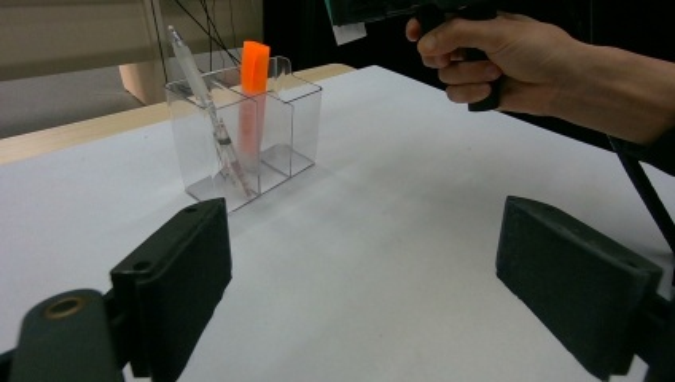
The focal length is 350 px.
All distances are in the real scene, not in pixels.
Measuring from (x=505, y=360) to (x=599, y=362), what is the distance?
0.586ft

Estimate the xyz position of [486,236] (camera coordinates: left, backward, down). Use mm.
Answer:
(-136, -315, 41)

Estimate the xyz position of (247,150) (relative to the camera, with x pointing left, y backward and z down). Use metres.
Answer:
(0.074, -0.284, -0.034)

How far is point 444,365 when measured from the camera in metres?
0.215

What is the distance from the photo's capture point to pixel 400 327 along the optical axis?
23.3 centimetres

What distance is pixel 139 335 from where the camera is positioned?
0.065 meters

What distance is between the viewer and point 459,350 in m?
0.223

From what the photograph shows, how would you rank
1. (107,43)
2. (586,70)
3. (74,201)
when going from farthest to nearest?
(107,43) > (74,201) > (586,70)

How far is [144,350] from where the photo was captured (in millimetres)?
65

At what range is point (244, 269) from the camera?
0.845ft

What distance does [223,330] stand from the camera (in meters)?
0.218

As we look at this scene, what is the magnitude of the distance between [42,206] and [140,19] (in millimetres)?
1530

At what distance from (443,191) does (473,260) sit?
0.095 meters

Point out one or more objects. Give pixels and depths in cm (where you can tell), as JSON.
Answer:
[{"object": "organizer", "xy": [296, 120], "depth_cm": 31.8}, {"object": "marker", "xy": [255, 80], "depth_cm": 30.5}, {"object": "pen", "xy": [206, 107]}]

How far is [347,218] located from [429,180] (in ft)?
0.380

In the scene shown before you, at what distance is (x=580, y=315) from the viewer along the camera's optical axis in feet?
0.237

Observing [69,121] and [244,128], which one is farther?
[69,121]

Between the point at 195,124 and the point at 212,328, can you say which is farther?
the point at 195,124
